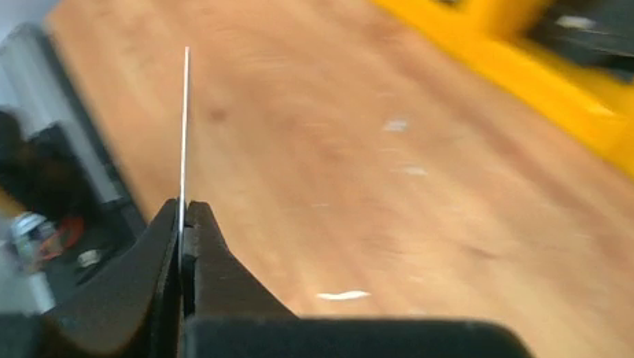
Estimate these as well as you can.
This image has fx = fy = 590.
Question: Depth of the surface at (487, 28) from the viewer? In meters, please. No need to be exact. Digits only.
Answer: 0.41

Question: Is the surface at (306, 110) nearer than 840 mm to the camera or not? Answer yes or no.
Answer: Yes.

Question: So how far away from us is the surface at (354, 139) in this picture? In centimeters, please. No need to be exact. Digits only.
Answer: 48

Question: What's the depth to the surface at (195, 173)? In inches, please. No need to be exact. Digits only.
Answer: 21

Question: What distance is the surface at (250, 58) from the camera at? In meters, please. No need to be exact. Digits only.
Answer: 0.56

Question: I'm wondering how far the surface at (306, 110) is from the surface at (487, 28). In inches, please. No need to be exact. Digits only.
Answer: 6

